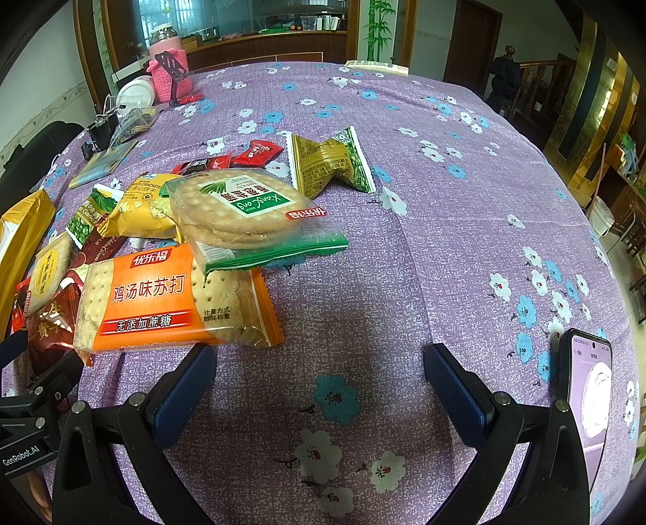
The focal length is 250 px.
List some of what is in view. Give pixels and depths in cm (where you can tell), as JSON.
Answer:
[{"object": "orange cracker pack", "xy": [174, 299], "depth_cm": 10.3}, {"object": "phone", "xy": [588, 388]}, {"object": "table", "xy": [464, 226], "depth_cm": 15.8}]

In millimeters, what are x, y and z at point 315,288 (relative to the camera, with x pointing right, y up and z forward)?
(-3, -8, 130)

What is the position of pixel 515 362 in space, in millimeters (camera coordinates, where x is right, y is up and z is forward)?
(112, -51, 104)

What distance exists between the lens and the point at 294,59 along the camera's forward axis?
0.78m

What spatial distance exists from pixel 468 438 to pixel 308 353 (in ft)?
0.26

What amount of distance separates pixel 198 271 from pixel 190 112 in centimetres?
32.5

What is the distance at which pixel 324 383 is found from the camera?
0.10 m

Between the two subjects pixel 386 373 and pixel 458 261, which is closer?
pixel 386 373

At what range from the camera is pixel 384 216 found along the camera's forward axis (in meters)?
0.16

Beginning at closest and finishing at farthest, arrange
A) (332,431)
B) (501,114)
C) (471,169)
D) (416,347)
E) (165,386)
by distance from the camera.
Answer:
(165,386)
(332,431)
(416,347)
(471,169)
(501,114)

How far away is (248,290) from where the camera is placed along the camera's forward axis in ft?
0.37

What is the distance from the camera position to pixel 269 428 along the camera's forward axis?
0.301 ft

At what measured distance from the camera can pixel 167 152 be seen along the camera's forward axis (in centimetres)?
19.5

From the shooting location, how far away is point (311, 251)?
0.420 ft

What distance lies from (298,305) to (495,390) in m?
0.12

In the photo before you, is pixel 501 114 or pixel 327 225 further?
pixel 501 114

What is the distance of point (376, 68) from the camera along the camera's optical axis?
397 mm

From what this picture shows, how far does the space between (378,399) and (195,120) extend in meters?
0.36
